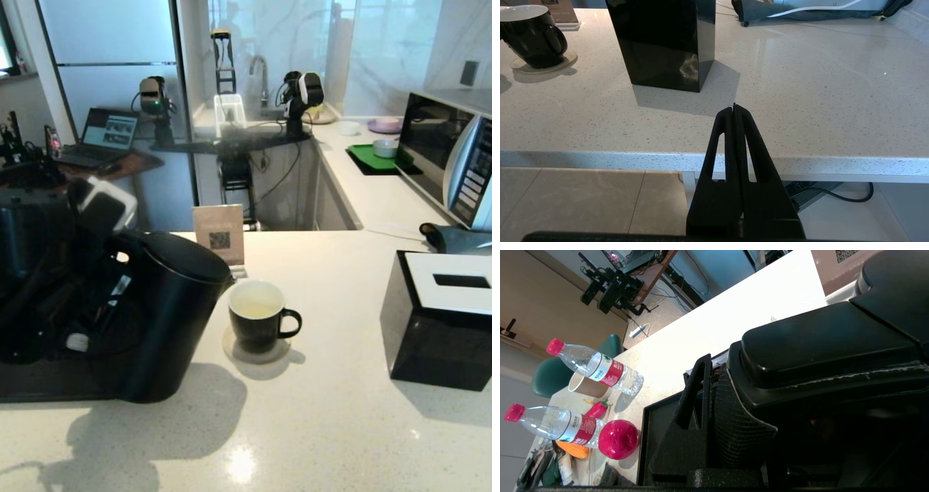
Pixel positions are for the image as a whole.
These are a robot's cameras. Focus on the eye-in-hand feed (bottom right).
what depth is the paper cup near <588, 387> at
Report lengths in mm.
584 millimeters
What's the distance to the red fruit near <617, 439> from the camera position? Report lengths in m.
0.423 meters
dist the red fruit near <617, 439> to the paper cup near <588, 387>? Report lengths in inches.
9.5 inches
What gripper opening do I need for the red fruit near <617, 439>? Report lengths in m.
0.079 meters
